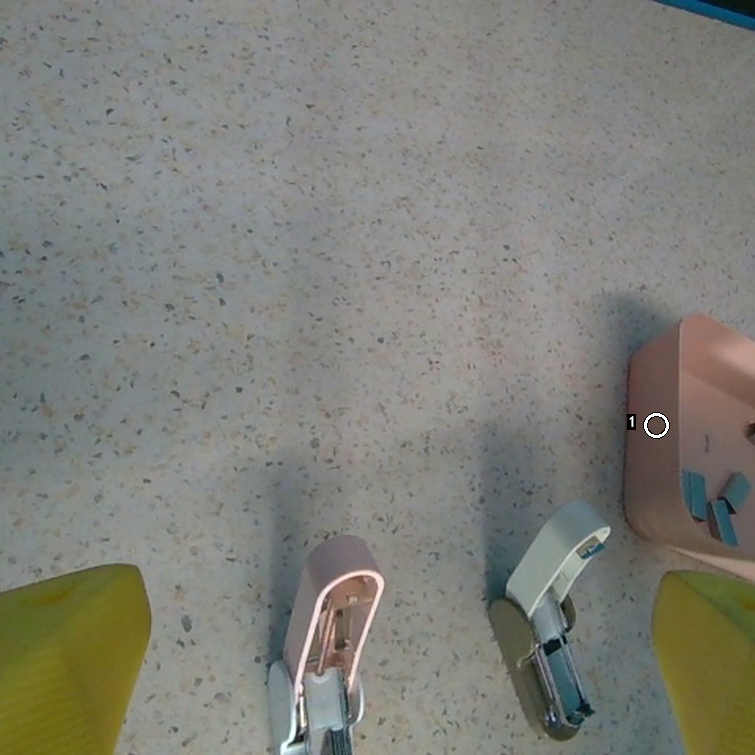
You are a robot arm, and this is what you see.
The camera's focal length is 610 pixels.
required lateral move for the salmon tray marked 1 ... Right
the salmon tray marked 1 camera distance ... 12.7 inches
